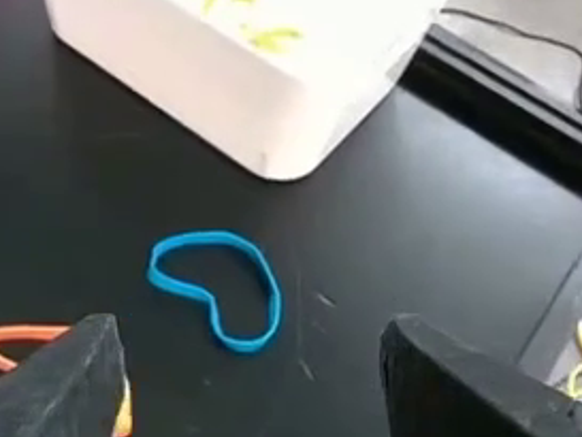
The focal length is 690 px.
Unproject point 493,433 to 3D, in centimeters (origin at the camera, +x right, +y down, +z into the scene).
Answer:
(2.1, 2.3, 7.6)

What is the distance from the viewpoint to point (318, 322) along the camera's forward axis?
0.313 meters

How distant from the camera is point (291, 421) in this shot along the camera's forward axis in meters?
0.285

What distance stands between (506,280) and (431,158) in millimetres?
76

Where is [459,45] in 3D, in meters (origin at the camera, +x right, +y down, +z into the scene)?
(0.094, -0.098, 0.411)

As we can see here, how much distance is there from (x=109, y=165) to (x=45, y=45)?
0.092 metres

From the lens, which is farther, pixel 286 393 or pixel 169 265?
pixel 169 265

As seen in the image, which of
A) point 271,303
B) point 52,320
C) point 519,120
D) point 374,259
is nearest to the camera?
point 52,320

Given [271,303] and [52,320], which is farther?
[271,303]

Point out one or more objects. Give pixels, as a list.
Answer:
- blue band (220, 286)
- orange band (13, 348)

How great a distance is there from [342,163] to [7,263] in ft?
0.573

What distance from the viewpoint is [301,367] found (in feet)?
0.981

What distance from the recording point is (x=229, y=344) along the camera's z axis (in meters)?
0.295

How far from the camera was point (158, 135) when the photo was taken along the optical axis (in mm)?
355

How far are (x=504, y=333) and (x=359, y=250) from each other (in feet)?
0.245

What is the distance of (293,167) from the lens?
34.4 centimetres

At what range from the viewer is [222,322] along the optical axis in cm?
30.3

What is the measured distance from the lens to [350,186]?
1.183 ft
